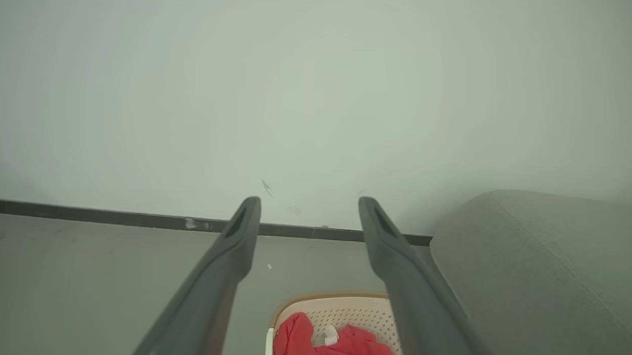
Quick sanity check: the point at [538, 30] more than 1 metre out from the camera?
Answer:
no
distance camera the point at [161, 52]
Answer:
0.446 metres
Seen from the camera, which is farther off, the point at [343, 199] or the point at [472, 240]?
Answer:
the point at [343, 199]
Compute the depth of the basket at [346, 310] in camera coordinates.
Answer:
0.489 metres
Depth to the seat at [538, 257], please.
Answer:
0.422 metres
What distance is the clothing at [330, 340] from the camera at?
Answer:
0.485 metres
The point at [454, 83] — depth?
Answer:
0.533 metres
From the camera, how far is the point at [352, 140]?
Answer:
0.592 metres
